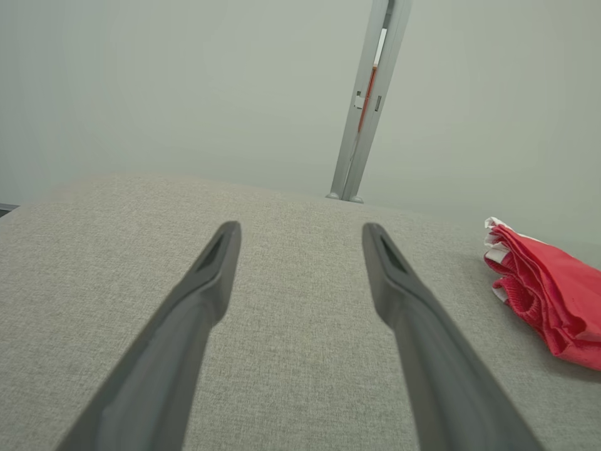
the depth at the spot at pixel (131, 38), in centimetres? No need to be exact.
approximately 62 cm

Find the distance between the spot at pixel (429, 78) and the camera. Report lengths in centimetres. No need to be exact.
approximately 68 cm

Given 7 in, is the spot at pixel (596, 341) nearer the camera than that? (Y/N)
N

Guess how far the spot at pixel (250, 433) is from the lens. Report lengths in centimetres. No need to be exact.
approximately 18 cm

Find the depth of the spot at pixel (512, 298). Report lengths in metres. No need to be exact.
approximately 0.29 m

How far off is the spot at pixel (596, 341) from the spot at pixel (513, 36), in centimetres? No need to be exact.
approximately 68 cm

